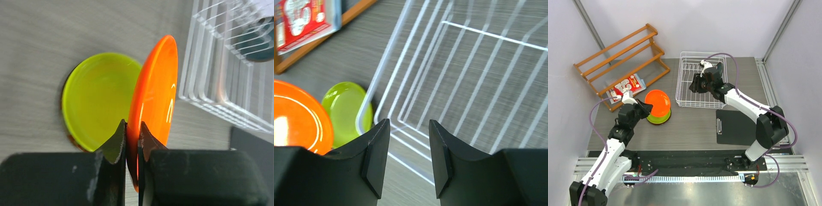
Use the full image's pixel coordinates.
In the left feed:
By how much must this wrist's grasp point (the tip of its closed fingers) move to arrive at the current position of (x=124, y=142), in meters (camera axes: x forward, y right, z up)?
(-0.050, -0.004, -0.004)

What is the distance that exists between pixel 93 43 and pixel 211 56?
0.31m

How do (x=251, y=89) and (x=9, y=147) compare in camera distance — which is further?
(x=251, y=89)

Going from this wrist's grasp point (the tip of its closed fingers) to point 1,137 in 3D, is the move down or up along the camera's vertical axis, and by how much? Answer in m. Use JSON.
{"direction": "down", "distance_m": 0.020}

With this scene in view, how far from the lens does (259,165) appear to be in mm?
523

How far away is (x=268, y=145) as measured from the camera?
1.878ft

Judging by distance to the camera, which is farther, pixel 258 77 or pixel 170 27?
pixel 258 77

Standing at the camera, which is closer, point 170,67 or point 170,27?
point 170,67

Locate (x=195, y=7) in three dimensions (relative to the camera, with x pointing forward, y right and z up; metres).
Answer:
(0.410, 0.144, 0.237)

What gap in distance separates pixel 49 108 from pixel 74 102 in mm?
33

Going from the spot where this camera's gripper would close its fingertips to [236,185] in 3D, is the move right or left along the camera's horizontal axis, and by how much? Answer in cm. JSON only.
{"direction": "right", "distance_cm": 2.2}

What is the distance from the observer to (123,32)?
0.29 metres

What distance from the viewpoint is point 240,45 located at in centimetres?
49.9

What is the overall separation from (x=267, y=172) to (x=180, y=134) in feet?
1.42

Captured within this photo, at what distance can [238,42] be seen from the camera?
1.665 feet

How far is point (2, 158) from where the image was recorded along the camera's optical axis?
18.7 centimetres

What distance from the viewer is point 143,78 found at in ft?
0.37

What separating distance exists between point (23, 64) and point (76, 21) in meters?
0.10

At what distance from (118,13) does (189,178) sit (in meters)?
0.31

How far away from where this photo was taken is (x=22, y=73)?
20.4 centimetres

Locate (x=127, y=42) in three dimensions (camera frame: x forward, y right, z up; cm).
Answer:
(29.1, -1.8, 10.6)

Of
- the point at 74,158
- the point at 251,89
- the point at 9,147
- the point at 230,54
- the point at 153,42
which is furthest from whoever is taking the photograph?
the point at 251,89

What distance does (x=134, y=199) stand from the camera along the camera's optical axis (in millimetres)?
276

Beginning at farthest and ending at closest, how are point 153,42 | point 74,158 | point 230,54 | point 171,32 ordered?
point 230,54 > point 171,32 > point 153,42 > point 74,158

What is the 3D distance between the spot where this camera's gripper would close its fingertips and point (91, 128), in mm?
106

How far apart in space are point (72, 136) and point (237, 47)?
0.53 m

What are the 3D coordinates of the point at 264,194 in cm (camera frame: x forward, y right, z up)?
(3.0, 2.3, -1.6)
